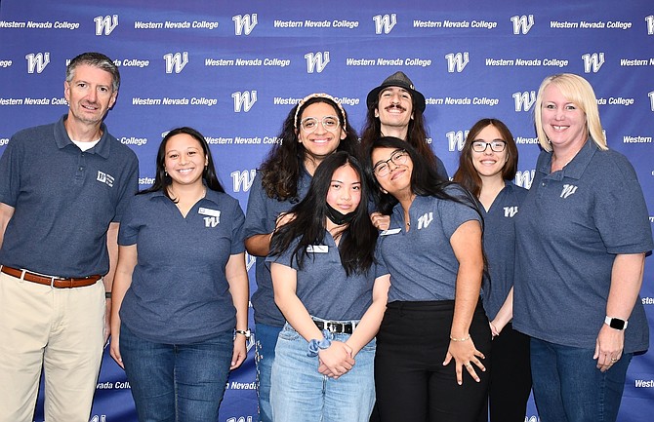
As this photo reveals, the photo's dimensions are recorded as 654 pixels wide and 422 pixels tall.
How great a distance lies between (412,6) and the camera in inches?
134

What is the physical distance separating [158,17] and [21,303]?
1888mm

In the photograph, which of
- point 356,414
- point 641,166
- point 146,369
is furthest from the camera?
point 641,166

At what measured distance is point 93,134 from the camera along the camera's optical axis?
8.38 ft

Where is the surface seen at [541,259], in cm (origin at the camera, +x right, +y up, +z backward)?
(83, -19, -214)

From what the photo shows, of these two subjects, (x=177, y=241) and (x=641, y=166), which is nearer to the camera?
(x=177, y=241)

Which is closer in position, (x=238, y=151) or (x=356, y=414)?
(x=356, y=414)

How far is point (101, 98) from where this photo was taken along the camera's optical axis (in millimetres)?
2512

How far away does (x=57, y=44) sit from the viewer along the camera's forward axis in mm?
3389

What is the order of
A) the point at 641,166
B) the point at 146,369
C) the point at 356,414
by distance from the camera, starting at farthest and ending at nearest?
the point at 641,166 > the point at 146,369 > the point at 356,414

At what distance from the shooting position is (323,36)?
3398 millimetres

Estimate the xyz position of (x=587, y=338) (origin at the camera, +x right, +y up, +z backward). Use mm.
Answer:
(946, -465, -2014)

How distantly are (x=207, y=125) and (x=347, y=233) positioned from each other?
1.71m

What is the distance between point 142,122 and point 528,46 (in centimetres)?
240

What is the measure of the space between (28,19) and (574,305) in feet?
11.2

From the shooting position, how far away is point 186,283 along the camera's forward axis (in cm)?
225

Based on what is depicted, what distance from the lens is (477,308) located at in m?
2.00

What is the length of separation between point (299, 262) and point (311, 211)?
0.63 feet

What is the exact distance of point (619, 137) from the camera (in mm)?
3342

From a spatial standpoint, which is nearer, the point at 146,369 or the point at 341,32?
the point at 146,369

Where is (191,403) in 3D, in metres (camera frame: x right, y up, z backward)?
(-0.55, -0.78, -2.24)

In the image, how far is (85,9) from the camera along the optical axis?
3.39 metres

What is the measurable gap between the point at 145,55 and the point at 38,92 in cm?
69
